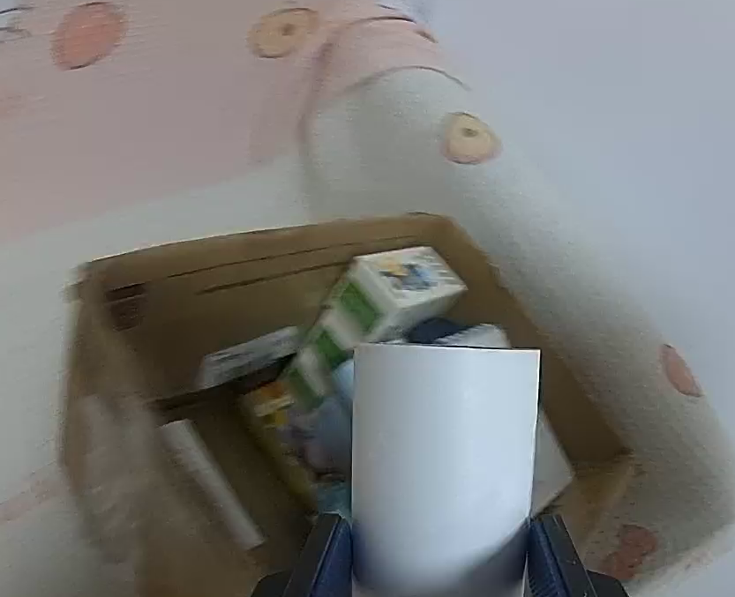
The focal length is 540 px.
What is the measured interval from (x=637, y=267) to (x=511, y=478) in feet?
1.364

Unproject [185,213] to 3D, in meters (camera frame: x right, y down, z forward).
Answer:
(-0.183, -0.089, 0.523)

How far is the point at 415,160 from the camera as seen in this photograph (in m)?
0.469

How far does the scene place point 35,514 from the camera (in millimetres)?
286

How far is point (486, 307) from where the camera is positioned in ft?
1.276

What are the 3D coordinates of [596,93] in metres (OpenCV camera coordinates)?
(0.216, -0.213, 0.479)

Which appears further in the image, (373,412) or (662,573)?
(662,573)

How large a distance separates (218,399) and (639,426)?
1.016 ft

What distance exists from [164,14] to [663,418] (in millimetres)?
537

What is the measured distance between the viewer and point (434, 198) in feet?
1.494

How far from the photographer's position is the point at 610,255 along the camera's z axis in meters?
0.400

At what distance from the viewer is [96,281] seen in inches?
8.33

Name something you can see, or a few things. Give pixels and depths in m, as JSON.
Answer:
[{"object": "box", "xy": [124, 298], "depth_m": 0.232}]

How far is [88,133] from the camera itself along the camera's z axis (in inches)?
17.46

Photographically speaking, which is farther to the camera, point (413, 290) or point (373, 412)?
point (413, 290)

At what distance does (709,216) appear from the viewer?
0.412 meters

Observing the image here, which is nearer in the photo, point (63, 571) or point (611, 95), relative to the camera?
point (63, 571)

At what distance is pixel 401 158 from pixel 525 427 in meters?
0.403
